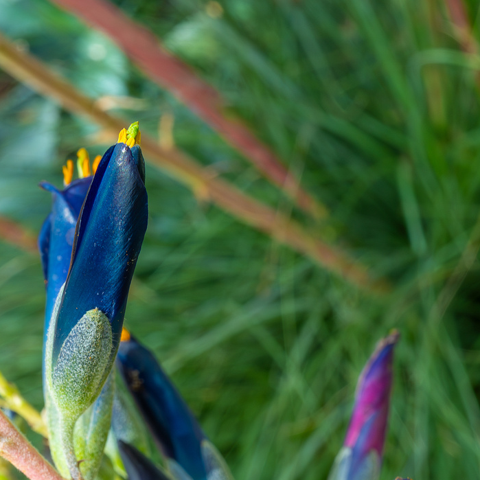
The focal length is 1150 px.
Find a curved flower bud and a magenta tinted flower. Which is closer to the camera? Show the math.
Curved flower bud: at (93, 290), depth ≈ 16.1 cm
Magenta tinted flower: at (367, 422), depth ≈ 21.2 cm
Depths: 16.1 < 21.2
Closer: curved flower bud
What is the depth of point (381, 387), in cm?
21.0
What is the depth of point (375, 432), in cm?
21.1
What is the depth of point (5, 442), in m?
0.16
